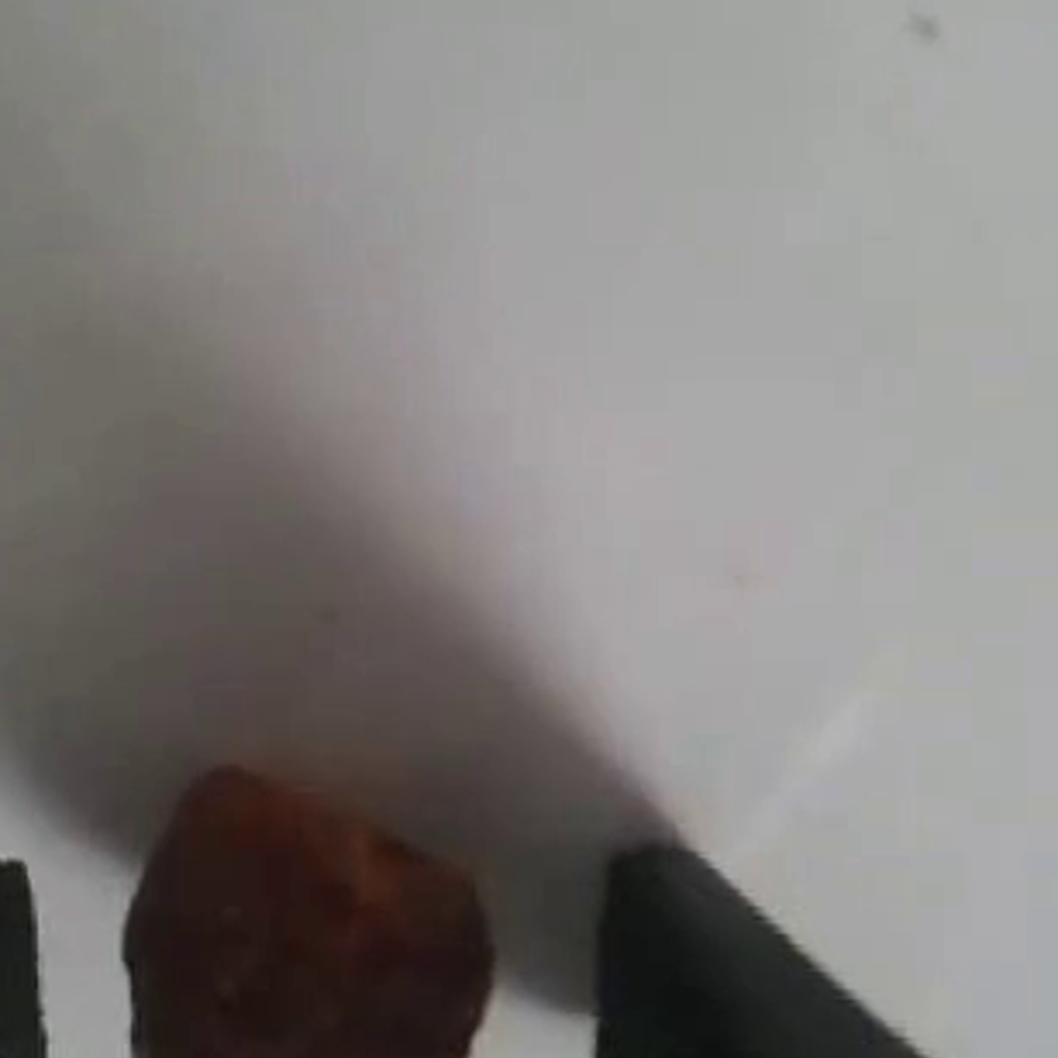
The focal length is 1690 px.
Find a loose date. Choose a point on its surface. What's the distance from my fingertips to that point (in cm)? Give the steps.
Where the fingertips would meet: pixel (327, 986), depth ~ 12.0 cm
Loose date: pixel (311, 956), depth ~ 10.7 cm
Forward = object depth - fingertip depth = 10.7 - 12.0 = -1.3 cm
Right of the fingertips ~ -0.1 cm
Down from the fingertips ~ -0.6 cm
Distance = sqrt(forward**2 + right**2 + down**2) = sqrt((-1.3)**2 + (-0.1)**2 + (-0.6)**2) = 1.4 cm
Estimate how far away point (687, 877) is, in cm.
11.1
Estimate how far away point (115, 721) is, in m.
0.122
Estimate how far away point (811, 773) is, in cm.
11.8
